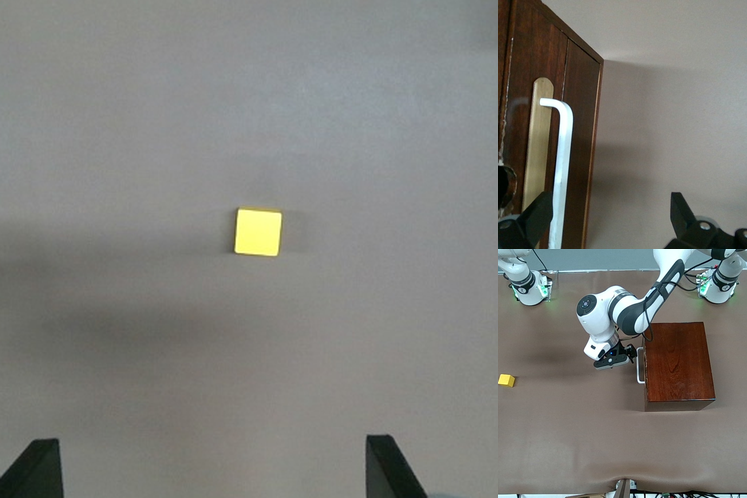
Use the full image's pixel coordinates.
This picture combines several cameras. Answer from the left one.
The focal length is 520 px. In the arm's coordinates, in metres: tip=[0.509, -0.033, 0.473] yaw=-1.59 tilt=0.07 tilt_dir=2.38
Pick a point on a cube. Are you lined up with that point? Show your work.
Cube: at (260, 232)
Going straight down, the gripper lands at: (252, 247)
Gap right in the image ≈ 0.008 m
Gap up in the image ≈ 0.017 m
Image right, in the arm's axes = (cos(yaw), sin(yaw)) = (cos(-1.59), sin(-1.59)) = (-0.019, -1.000)
Image up, in the arm's axes = (-sin(yaw), cos(yaw)) = (1.000, -0.019)
Move = gap right × image right + gap up × image up = 0.008 × (-0.019, -1.000) + 0.017 × (1.000, -0.019) = (0.017, -0.008) m
New position = tip + move = (0.509, -0.033) + (0.017, -0.008) = (0.526, -0.041) m
Distance to move = √(0.017² + (-0.008)²) = 0.019 m
Lined up (within 0.02 m)? 0.019 < 0.02, so yes
